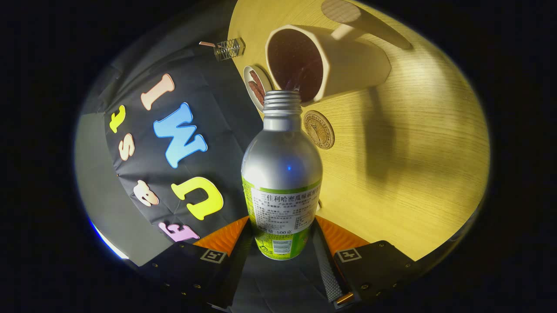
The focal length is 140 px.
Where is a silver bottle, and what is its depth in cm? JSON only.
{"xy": [281, 163], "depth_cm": 8.6}
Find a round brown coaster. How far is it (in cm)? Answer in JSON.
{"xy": [318, 126], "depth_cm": 33.2}
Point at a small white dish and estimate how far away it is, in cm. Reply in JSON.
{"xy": [260, 73], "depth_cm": 35.3}
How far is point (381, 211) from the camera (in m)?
0.27
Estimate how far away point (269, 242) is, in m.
0.12
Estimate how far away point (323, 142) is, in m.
0.35
